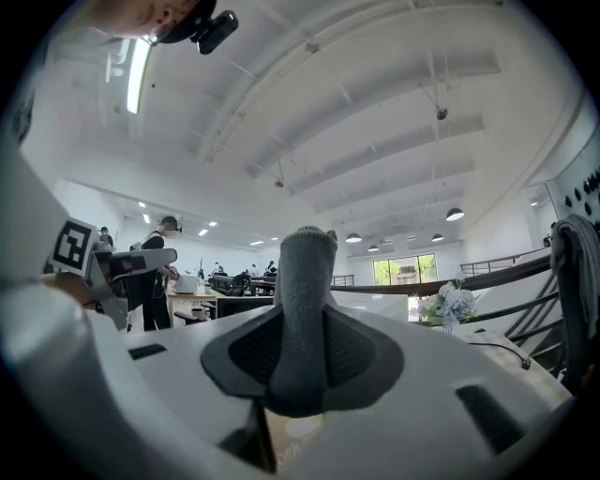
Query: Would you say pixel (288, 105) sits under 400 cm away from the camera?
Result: yep
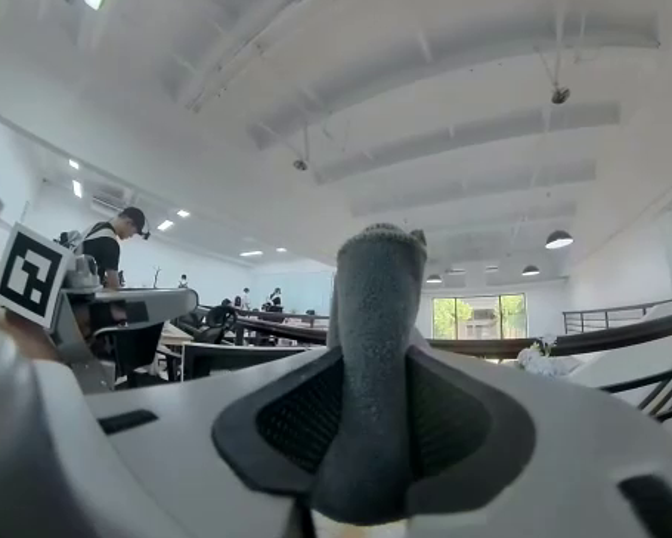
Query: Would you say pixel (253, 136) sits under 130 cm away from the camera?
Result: nope
